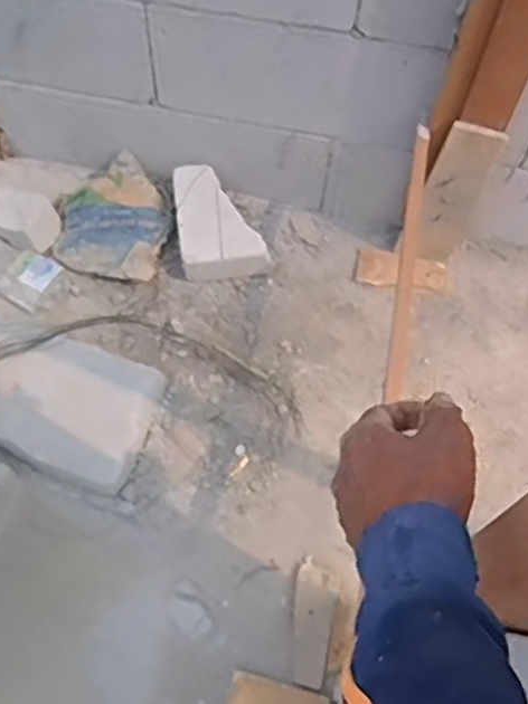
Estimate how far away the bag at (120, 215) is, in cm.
134.6
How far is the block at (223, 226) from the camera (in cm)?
131.6
